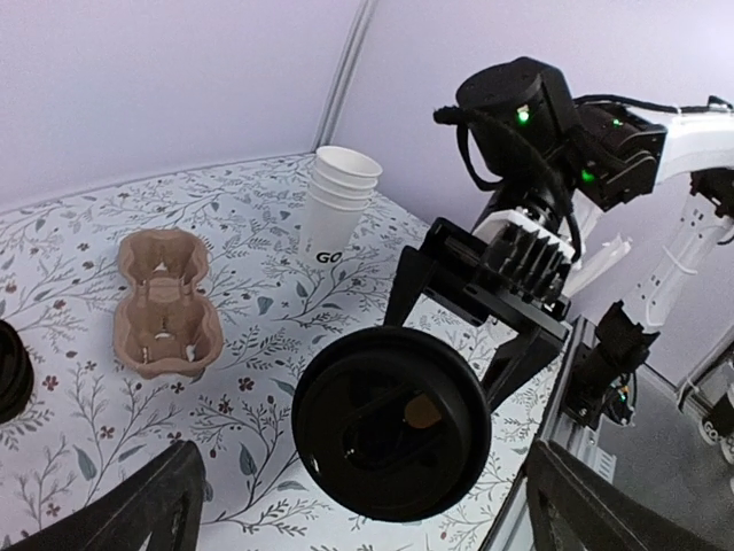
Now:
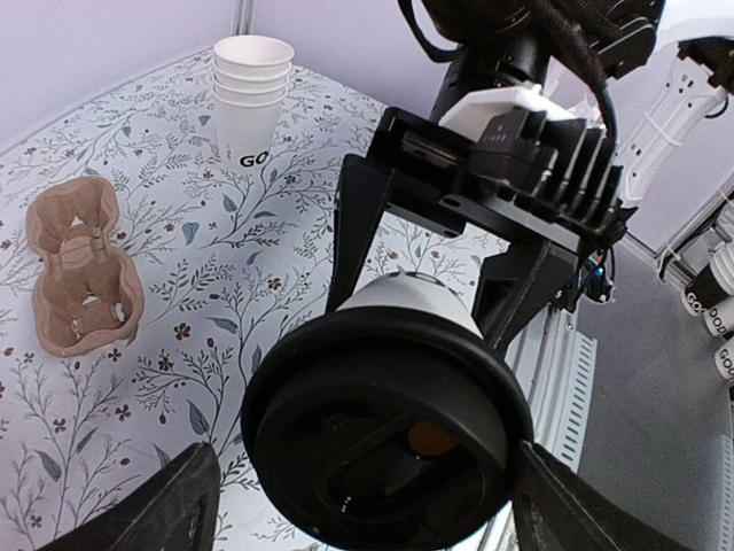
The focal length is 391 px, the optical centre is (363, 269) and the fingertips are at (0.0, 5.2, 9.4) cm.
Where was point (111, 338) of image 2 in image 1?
[184, 368]
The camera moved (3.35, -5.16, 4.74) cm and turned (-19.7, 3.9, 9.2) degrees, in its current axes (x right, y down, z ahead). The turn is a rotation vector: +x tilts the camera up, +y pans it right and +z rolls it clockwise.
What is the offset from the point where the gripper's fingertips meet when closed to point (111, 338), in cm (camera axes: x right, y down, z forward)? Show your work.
Same point in image 1: (184, 368)
Lens distortion: significant, but it mostly cancels in the depth
With the camera's turn undone = (184, 368) rotated by (19.7, -3.9, -9.2) degrees = (166, 262)
Parallax in y = 262 - 338 = -76 px
Pixels from centre = 262 - 269 = -7 px
Depth = (focal length * move down - pixels from centre * move ahead) / parallax = (391 * (-5.16) - (-7) * 4.74) / (-76) = (-2017.56 - (-33.18)) / (-76) = -1984.38 / (-76) = 26.1 cm
Right of the camera ≈ -19.8 cm
Down from the camera ≈ 5.4 cm
Offset = (right, down, depth) - fingertips = (-19.8, 5.4, 26.1) - (0.0, 5.2, 9.4) = (-19.8, 0.2, 16.7) cm
If I closed now, would that point be between the fingertips? no
